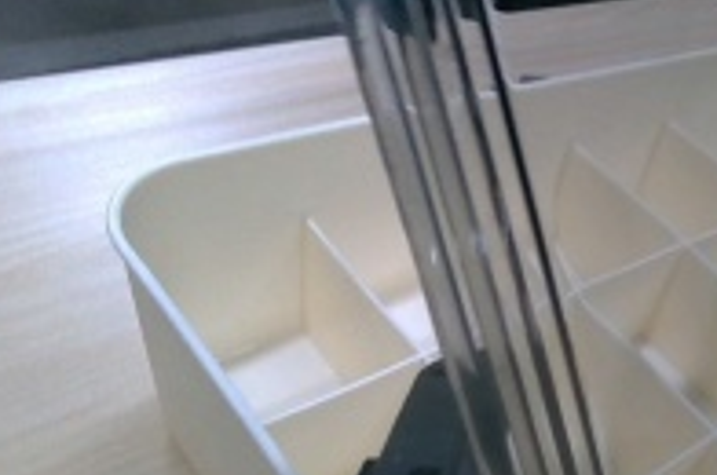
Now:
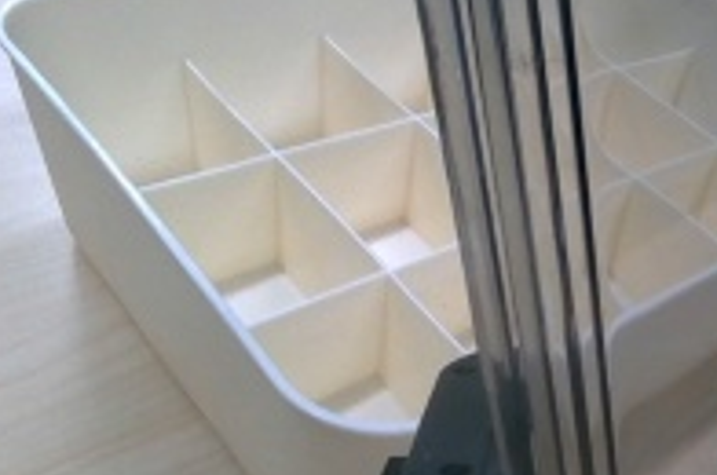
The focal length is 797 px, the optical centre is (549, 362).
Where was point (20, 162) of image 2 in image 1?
[101, 320]
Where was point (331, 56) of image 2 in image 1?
hidden
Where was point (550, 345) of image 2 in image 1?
moved
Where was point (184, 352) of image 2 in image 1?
out of view
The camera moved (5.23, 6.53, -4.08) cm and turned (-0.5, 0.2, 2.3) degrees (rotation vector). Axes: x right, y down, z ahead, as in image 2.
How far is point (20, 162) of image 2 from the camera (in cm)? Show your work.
Match in image 1: (101, 320)
Lens distortion: small
With the camera's turn undone = (101, 320) rotated by (0.5, -0.2, -2.3) degrees = (96, 331)
Parallax in y = 331 - 162 = 169 px
Pixels from centre = 331 - 362 = -31 px
Depth = (focal length * move down - pixels from centre * move ahead) / parallax = (797 * 6.53 - (-31) * (-4.08)) / 169 = (5204.41 - 126.48) / 169 = 5077.93 / 169 = 30.0 cm
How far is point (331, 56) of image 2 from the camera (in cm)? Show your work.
Match in image 1: hidden, so can't triangulate
Estimated depth: about 31.7 cm
